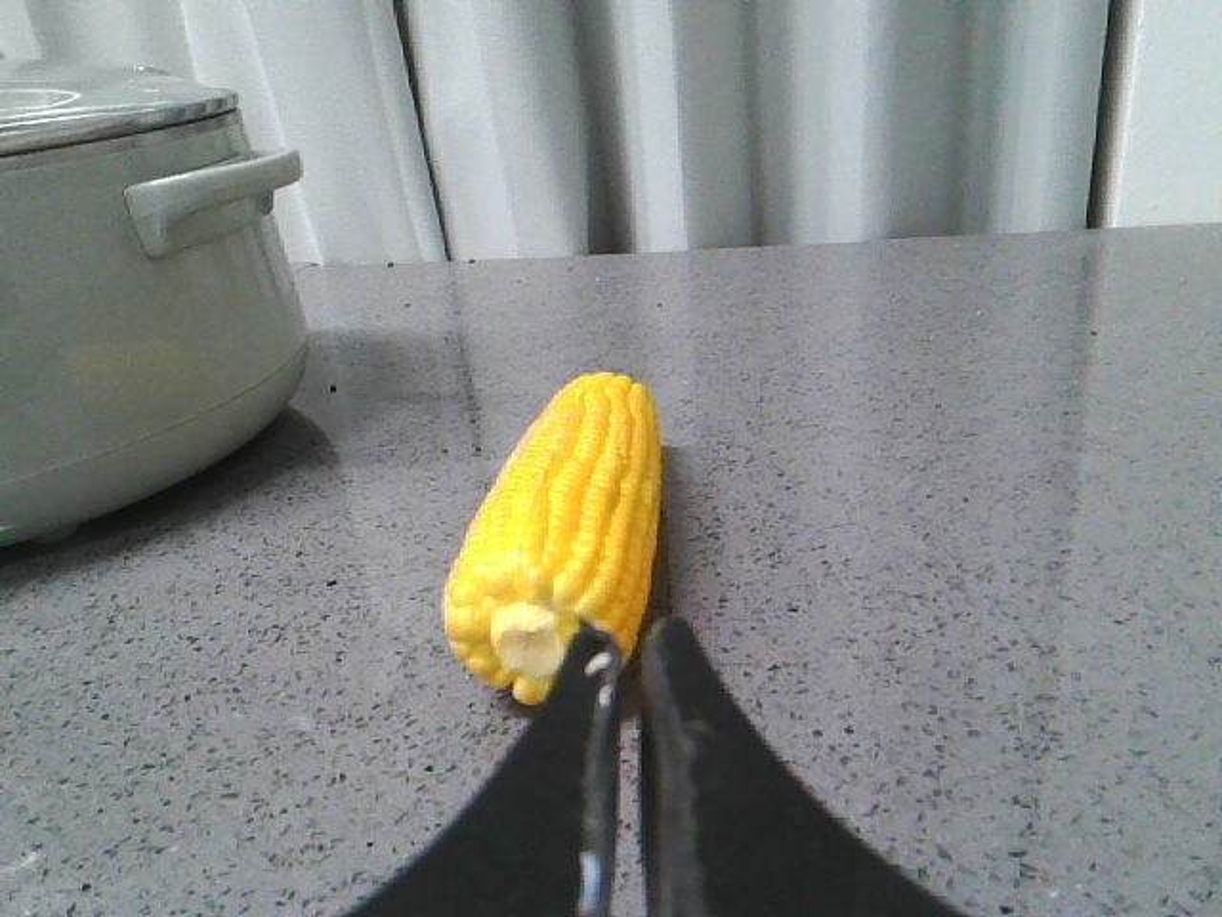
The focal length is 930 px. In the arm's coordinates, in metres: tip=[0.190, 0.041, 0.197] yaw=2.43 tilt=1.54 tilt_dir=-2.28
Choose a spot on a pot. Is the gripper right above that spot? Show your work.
Pot: pixel (155, 325)
Spot straight below the gripper: below the picture
Offset right in the picture ≈ -0.162 m
Offset up in the picture ≈ 0.233 m
Picture right, in the arm's axes = (cos(yaw), sin(yaw)) = (cos(2.43), sin(2.43)) = (-0.757, 0.653)
Picture up, in the arm's axes = (-sin(yaw), cos(yaw)) = (-0.653, -0.757)
Move = offset right · picture right + offset up · picture up = -0.162 · (-0.757, 0.653) + 0.233 · (-0.653, -0.757) = (-0.030, -0.282) m
Goal = tip + move = (0.190, 0.041) + (-0.030, -0.282) = (0.160, -0.241) m
Distance to move = √((-0.030)² + (-0.282)²) = 0.284 m
Lined up (within 0.02 m)? 0.284 ≥ 0.02, so no
